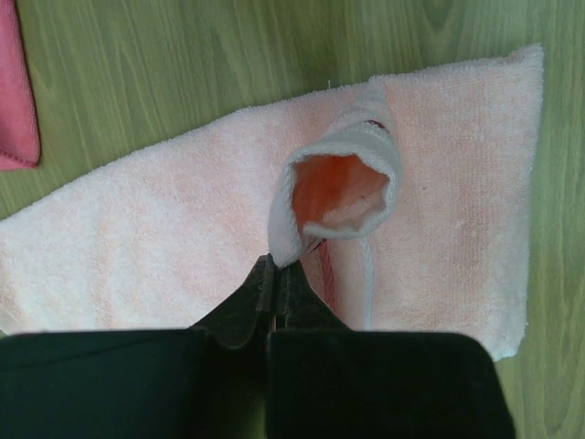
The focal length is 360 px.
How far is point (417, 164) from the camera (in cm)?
20.5
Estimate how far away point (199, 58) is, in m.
0.236
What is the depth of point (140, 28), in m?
0.239
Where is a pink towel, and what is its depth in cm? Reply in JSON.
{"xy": [302, 171], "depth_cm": 12.3}
